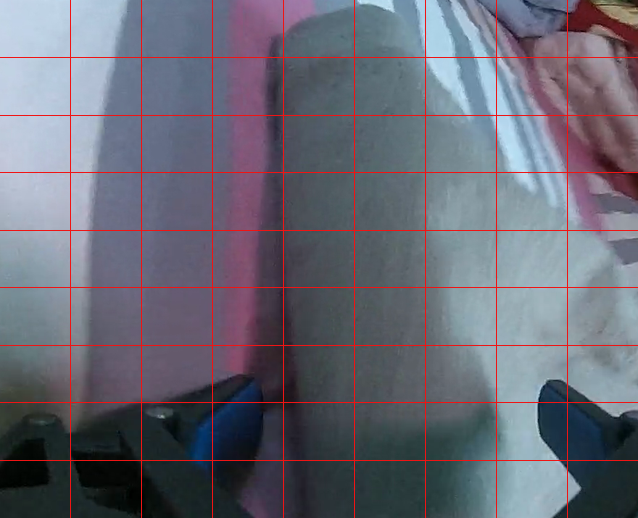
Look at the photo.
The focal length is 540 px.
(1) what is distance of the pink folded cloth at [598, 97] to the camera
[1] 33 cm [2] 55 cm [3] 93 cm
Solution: 3
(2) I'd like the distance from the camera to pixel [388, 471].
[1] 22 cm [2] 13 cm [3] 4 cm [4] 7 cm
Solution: 2
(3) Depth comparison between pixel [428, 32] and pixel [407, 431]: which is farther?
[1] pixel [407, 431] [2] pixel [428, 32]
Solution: 2
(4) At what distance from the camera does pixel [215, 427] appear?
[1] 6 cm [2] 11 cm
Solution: 2
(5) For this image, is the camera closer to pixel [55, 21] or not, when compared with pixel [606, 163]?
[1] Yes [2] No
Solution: 1
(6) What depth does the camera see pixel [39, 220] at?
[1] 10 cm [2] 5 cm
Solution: 1
